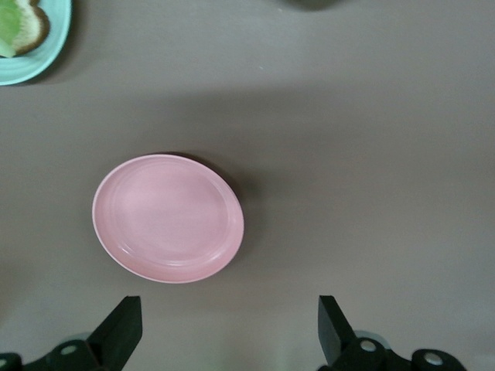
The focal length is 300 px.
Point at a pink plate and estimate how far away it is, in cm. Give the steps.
Position in the image: (168, 220)
Endpoints: (93, 218), (243, 218)
Span in the image = 243 − 93 = 150 px
Real span ≈ 19.7 cm
Distance from the camera = focal length × real span / span in the image = 300 × 19.7 / 150 = 39.4 cm
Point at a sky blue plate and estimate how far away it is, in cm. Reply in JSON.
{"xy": [21, 69], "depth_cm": 32.3}
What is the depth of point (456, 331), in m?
0.541
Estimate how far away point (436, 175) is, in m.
0.408
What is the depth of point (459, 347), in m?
0.560
